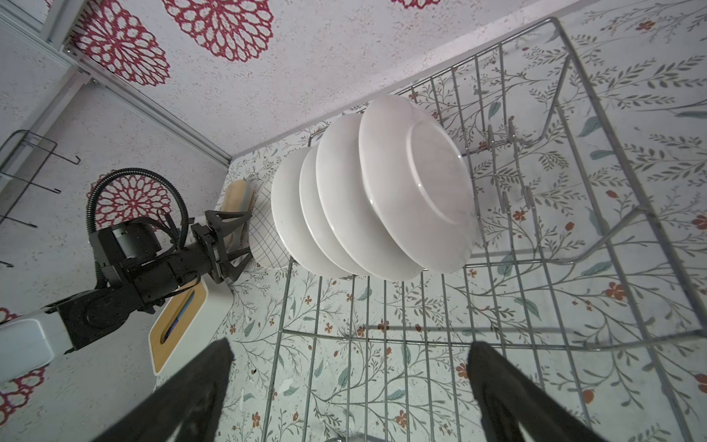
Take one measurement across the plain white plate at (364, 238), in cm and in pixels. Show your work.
Physical size ≈ 16.3 cm
Edges: (328, 127), (388, 280)
Size in the image = √((388 − 328)² + (280 − 127)²) = 164 px
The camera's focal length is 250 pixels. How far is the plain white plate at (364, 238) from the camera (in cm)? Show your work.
Depth = focal length × physical size ÷ size in the image = 250 × 16.3 ÷ 164 = 24.8 cm
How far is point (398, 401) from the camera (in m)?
0.294
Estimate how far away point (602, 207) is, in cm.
26.4
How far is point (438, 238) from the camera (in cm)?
23.3
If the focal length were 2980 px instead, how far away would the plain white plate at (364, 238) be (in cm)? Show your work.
Depth = focal length × physical size ÷ size in the image = 2980 × 16.3 ÷ 164 = 296.2 cm
